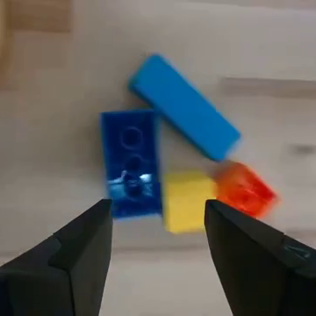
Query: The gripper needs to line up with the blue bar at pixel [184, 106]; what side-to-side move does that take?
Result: 20 mm right.
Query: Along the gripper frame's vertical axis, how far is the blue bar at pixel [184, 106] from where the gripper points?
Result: 27 mm up.
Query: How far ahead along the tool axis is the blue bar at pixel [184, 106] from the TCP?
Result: ~76 mm.
